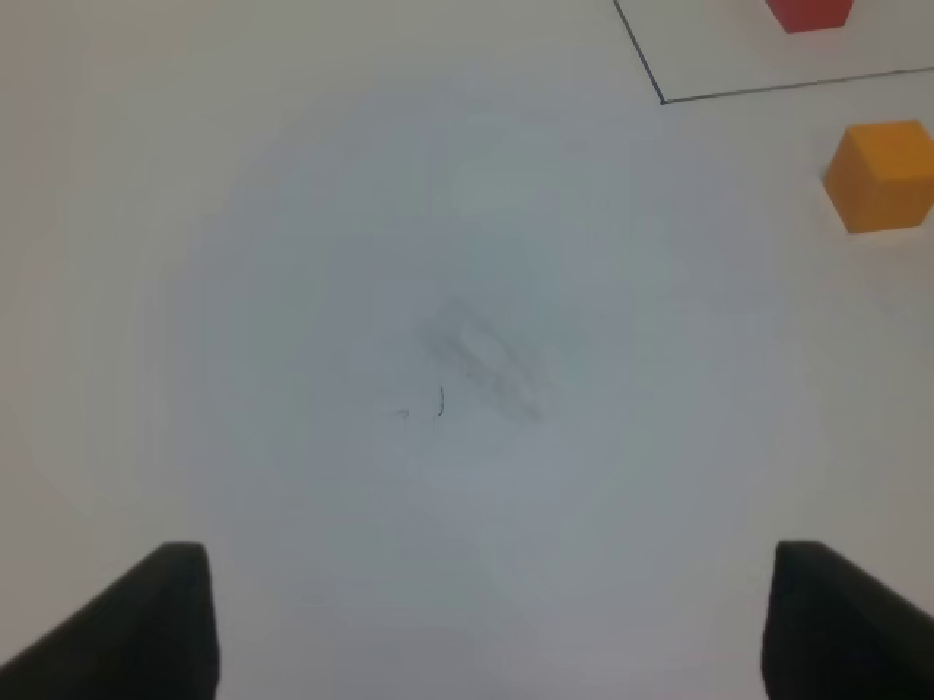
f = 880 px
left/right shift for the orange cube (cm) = right: 19.9
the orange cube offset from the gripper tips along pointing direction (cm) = 33.8
